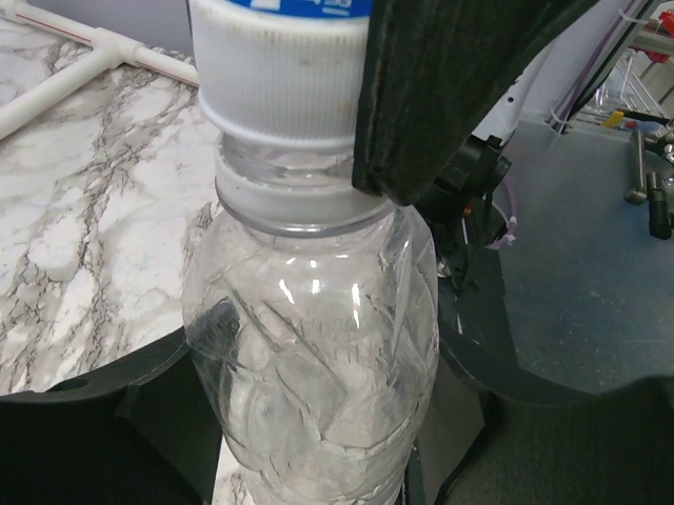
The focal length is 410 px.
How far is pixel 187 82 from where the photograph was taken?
592mm

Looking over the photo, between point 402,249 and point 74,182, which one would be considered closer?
point 402,249

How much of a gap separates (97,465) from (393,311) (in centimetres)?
5.6

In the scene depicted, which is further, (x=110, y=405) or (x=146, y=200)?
(x=146, y=200)

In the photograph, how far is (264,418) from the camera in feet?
0.287

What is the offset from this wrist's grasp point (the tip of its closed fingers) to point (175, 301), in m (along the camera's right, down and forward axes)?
(-0.152, 0.023, 0.247)

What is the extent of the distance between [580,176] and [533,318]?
1.022ft

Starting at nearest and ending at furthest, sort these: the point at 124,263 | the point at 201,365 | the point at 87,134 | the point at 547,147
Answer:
the point at 201,365 → the point at 124,263 → the point at 87,134 → the point at 547,147

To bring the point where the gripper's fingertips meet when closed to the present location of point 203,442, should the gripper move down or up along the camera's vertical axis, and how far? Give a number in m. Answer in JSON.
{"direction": "down", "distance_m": 0.030}

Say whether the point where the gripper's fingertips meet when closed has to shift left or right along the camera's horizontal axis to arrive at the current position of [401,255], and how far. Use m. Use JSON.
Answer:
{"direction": "right", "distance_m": 0.019}

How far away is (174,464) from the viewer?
3.55 inches

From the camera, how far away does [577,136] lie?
0.714m

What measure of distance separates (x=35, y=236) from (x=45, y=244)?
0.016 meters

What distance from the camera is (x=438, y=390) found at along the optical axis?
0.324 feet

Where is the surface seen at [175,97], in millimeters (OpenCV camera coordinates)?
(-232, -225, 575)

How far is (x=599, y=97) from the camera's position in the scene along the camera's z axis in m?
0.790

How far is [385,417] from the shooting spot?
87 mm

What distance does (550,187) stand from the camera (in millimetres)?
613

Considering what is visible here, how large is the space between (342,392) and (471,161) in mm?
372

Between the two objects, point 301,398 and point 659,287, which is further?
point 659,287

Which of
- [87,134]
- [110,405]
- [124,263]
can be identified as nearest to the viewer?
[110,405]

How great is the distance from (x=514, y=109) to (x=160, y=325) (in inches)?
14.79

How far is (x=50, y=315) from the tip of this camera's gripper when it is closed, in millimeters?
334

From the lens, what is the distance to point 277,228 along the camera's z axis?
7.1 cm

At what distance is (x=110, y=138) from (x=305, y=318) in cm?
53.6

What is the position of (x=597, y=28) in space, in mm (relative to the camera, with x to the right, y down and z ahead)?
(378, -337, 600)

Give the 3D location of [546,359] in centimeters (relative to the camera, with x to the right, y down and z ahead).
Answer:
(21.9, 10.8, 43.6)
